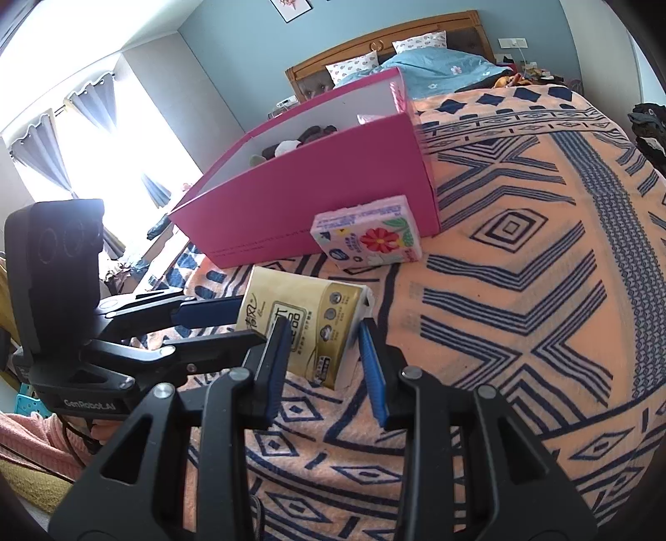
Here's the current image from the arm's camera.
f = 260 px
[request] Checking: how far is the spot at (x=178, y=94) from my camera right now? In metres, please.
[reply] 1.949 m
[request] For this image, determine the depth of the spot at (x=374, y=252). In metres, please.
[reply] 0.192 m
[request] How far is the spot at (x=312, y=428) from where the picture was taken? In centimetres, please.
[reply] 13.7 cm
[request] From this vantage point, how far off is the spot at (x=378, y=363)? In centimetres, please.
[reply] 8.5 cm
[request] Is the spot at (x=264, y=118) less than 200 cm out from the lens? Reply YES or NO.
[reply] NO
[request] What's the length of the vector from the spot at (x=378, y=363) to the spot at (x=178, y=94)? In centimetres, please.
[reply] 301.3 cm
